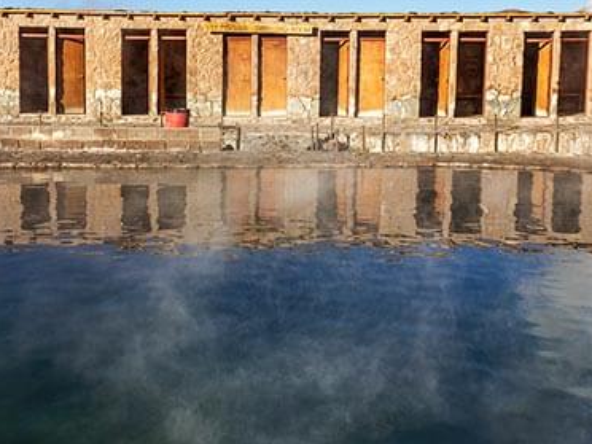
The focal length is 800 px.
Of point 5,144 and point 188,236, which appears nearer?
point 188,236

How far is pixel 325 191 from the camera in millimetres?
19322

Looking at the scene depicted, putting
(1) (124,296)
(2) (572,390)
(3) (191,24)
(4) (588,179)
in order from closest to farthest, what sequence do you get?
(2) (572,390), (1) (124,296), (4) (588,179), (3) (191,24)

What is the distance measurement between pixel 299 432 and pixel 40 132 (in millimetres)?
21900

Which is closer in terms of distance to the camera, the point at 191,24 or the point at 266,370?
the point at 266,370

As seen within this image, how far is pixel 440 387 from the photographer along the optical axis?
7.33m

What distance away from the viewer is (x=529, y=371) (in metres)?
7.80

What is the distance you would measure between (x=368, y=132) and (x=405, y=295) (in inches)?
736

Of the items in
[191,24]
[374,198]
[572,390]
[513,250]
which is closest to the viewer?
[572,390]

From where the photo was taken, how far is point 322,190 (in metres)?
19.6

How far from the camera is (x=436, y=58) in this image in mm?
33183

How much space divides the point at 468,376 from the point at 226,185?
12.9 metres

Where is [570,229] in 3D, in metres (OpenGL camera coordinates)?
(4.89, -0.13, -14.85)

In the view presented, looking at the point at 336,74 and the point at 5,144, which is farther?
the point at 336,74

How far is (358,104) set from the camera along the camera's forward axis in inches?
1249

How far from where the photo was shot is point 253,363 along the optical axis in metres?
7.71

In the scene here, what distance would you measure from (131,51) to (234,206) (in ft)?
60.1

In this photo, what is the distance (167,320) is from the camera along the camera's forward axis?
29.2 ft

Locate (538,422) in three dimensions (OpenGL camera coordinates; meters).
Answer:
(1.94, -1.61, -6.72)

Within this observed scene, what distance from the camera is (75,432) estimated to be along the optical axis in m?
6.22

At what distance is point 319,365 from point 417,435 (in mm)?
1536

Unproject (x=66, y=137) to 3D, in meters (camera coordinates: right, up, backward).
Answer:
(-7.64, 2.80, -26.12)

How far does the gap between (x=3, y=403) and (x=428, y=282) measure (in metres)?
6.06
